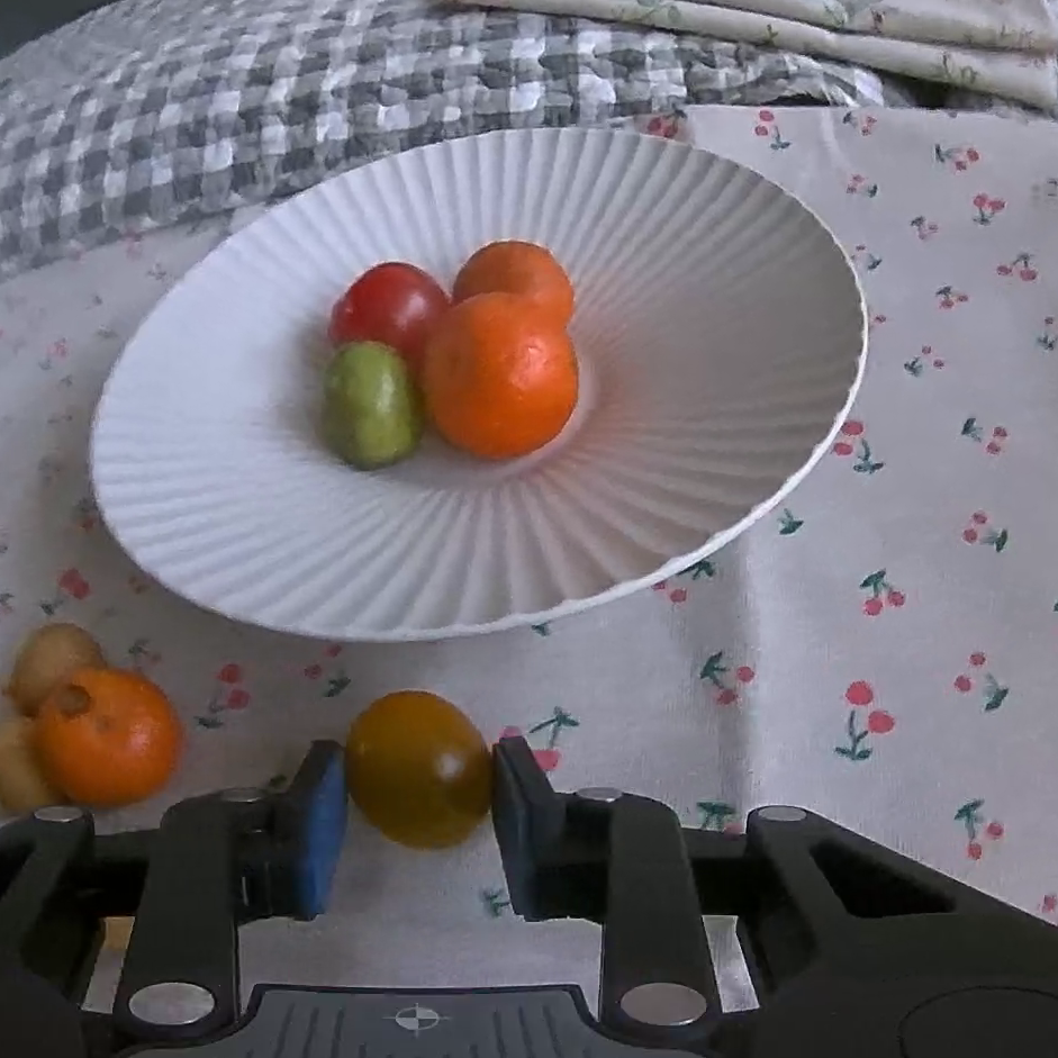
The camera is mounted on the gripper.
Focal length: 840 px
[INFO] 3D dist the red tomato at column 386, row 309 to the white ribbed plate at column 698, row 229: 97 millimeters.
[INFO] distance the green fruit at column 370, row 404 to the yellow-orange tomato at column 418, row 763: 111 millimeters.
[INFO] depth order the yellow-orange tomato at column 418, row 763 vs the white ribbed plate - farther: The white ribbed plate.
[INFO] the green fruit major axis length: 34 millimeters.
